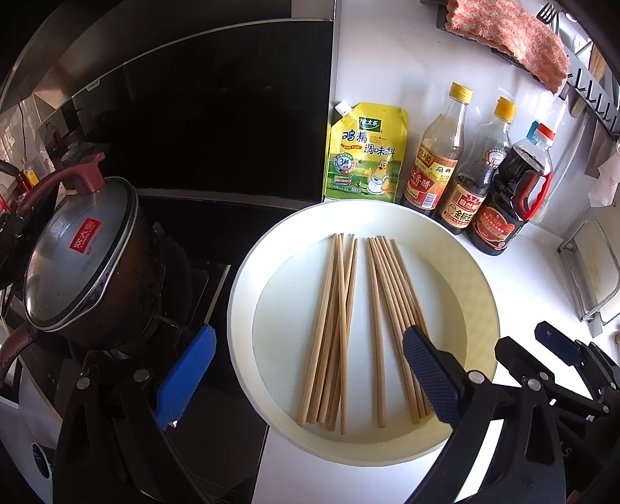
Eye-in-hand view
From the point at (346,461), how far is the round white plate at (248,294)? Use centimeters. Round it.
18 cm

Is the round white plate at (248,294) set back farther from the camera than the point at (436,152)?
nope

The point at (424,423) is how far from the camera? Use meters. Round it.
0.18 m

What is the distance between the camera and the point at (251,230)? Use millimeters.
361 mm

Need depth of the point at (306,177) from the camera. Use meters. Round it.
0.35 m

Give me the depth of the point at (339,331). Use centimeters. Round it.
24 cm

